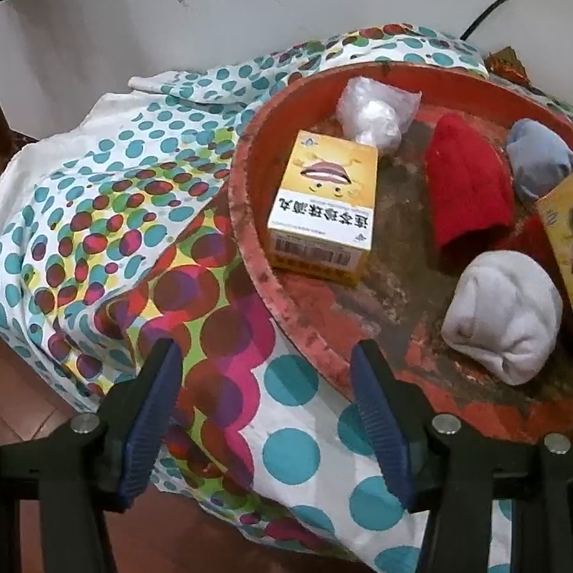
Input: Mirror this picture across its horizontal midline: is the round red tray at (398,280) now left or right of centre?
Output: right
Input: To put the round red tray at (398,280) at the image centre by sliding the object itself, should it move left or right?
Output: left
